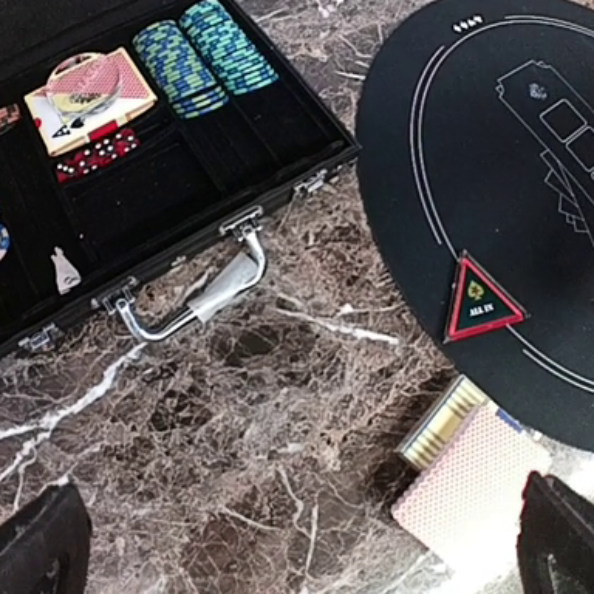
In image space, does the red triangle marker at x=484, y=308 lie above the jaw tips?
Yep.
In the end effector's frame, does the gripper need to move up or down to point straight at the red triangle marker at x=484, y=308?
Down.
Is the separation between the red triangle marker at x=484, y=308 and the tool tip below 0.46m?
Yep.
